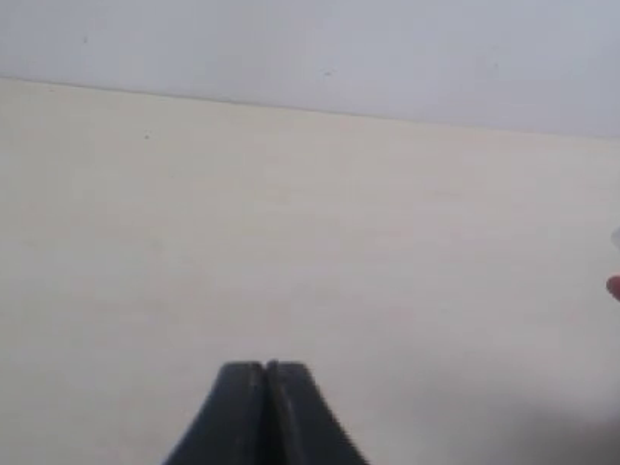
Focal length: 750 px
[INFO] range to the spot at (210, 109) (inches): 27.6
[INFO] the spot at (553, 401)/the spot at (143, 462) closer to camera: spot at (143, 462)
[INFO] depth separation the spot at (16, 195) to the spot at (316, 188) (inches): 6.0
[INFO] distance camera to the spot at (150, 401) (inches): 15.8
